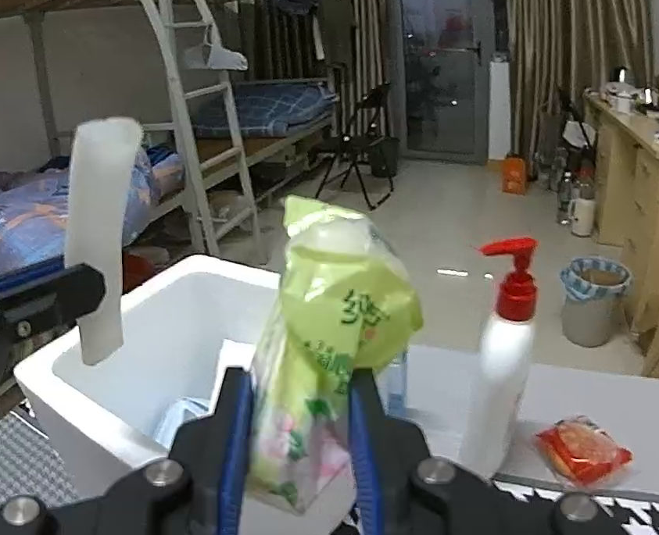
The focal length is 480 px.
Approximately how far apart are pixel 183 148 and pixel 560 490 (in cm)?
193.6

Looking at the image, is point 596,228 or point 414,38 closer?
point 596,228

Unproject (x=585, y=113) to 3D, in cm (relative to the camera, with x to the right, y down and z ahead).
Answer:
(181.4, -106.1, 289.7)

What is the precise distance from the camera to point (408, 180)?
3.444 m

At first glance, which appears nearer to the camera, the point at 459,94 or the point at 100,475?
the point at 100,475

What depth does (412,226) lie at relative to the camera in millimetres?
2696

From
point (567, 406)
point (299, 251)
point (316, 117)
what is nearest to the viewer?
point (299, 251)

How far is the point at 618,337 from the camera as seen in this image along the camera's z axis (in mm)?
1642

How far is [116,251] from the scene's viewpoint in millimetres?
163

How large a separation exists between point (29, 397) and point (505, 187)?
3.290 m

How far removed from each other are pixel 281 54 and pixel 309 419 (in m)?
4.068

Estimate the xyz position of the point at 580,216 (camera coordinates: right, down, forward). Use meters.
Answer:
(1.413, -0.277, 2.423)

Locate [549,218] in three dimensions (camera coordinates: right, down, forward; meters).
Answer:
(1.337, -0.292, 2.689)

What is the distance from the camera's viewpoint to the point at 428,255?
92.61 inches

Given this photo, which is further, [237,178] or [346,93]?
[346,93]

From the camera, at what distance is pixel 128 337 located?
0.999 feet

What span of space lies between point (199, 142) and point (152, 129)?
0.769m

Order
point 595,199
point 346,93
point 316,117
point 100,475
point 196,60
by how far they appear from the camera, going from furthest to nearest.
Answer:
point 346,93
point 316,117
point 595,199
point 196,60
point 100,475

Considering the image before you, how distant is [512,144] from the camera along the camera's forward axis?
340.1 cm

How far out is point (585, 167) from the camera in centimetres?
257.7

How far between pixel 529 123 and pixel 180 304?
350.8 cm

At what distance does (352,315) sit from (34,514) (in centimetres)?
8.1

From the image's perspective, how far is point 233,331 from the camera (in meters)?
0.357
